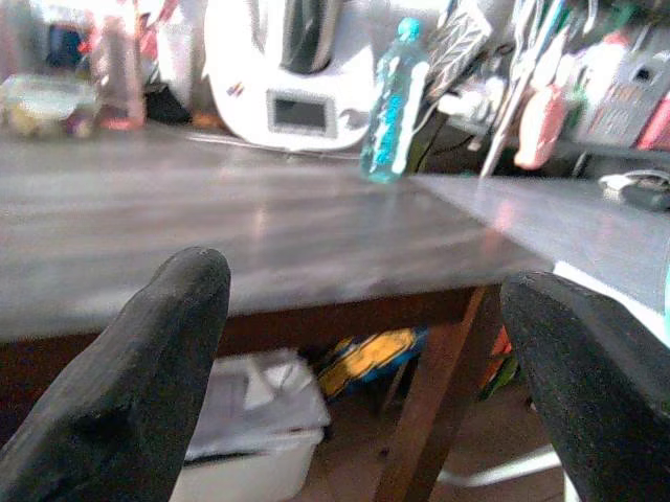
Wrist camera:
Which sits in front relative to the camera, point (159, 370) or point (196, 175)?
Point (159, 370) is closest.

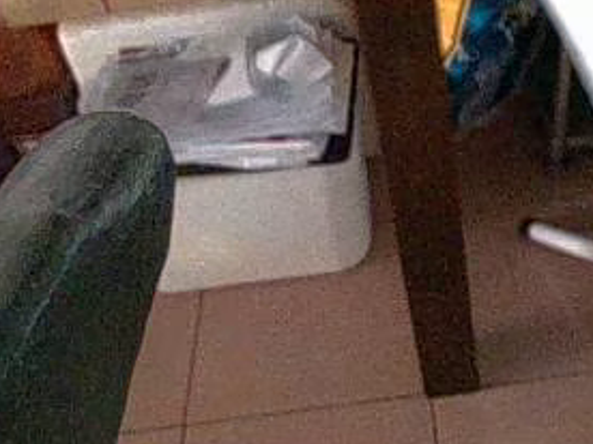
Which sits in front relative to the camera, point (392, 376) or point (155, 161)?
Point (155, 161) is closest.

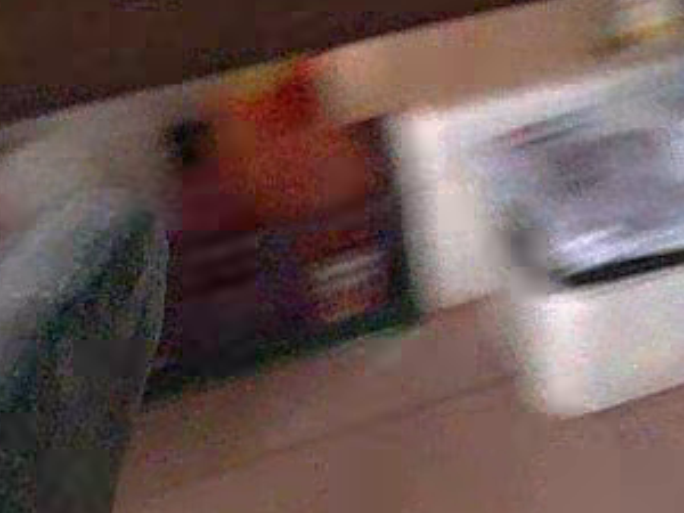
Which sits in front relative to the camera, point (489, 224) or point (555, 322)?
Point (555, 322) is closest.

